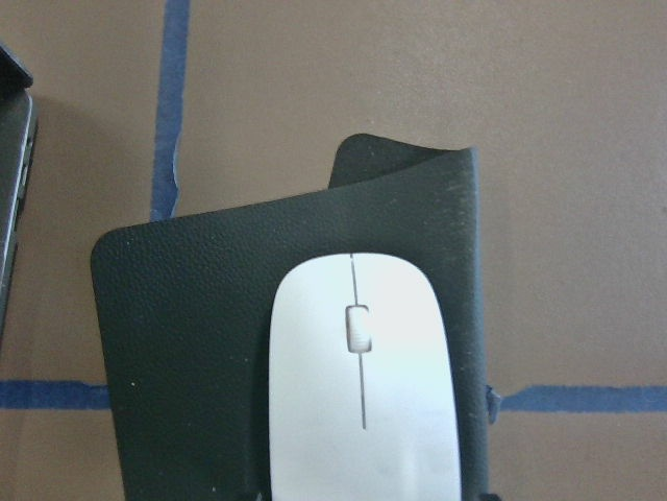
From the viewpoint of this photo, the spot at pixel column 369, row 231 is 0.183 m away.
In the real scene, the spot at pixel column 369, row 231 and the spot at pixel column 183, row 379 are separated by 0.086 m, point to point.
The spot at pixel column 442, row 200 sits 0.186 m from the camera.
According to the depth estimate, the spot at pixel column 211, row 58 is 0.195 m from the camera.
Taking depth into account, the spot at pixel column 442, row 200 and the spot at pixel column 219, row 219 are 0.085 m apart.
